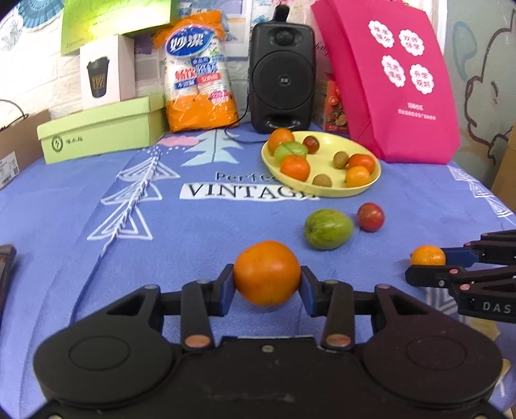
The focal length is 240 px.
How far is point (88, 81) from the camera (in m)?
0.336
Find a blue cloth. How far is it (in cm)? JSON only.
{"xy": [210, 199], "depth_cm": 27.7}
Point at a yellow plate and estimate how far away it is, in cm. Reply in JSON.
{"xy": [321, 162], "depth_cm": 37.4}
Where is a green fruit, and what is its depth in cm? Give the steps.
Pixel: (328, 228)
Opposite edges: (328, 208), (328, 249)
Size in the image = 249 - 208 = 41 px
Physical size ≈ 3.8 cm
Distance from the camera = focal length * physical size / size in the image = 240 * 3.8 / 41 = 22.2 cm
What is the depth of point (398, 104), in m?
0.383
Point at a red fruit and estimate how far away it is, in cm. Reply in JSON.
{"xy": [371, 217], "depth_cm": 24.0}
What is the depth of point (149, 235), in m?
0.223
